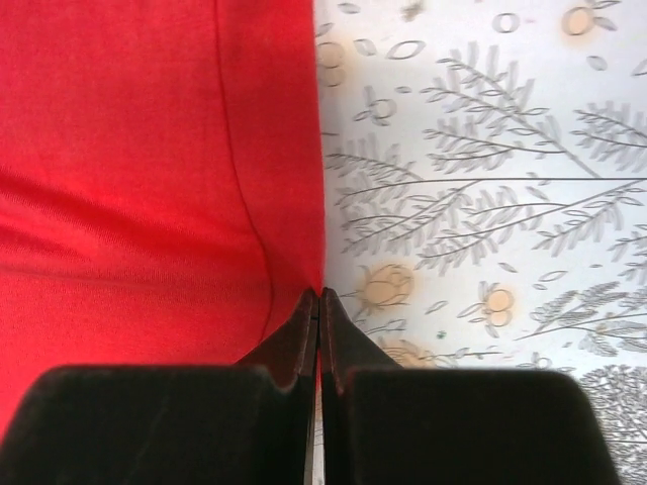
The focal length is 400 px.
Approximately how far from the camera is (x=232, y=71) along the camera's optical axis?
0.413 ft

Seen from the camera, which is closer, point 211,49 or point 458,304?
point 211,49

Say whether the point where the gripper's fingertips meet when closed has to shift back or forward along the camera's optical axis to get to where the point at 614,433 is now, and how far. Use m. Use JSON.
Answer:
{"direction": "forward", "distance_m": 0.026}

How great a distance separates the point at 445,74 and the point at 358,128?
1.28 inches

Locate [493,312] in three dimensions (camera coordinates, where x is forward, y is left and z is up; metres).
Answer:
(0.155, -0.067, -0.026)

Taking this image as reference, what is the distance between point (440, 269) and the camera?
14.9 centimetres

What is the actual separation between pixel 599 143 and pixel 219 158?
0.130m

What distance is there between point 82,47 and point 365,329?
13.7cm

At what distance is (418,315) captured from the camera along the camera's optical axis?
156mm

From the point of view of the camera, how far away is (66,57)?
0.124m

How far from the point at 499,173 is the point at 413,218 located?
33 millimetres

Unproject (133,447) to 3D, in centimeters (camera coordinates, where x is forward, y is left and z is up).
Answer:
(3.0, 1.5, -1.6)

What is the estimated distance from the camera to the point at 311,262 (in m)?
0.147

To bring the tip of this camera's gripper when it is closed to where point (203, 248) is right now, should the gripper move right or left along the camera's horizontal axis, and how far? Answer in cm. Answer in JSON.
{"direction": "left", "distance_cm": 4.3}

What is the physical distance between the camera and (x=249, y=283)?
15.0cm

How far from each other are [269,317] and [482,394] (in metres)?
0.128

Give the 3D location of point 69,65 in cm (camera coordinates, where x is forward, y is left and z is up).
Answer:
(12.5, 8.1, 5.8)

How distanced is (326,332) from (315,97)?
0.076 metres

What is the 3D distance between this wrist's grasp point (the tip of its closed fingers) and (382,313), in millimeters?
26

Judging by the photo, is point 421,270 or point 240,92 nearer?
point 240,92

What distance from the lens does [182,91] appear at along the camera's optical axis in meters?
0.128

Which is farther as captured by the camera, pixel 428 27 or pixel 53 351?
pixel 53 351

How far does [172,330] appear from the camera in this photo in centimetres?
15.8

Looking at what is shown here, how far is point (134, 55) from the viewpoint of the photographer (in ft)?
0.407

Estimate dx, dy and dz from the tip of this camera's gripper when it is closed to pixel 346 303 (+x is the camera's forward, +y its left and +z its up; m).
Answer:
(0.005, -0.010, -0.003)
